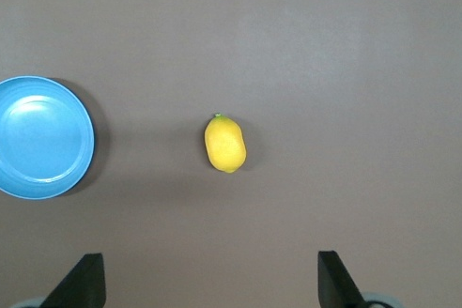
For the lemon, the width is 2.2 inches.
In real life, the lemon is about 3.6 inches long.
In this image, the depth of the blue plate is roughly 23.2 inches.
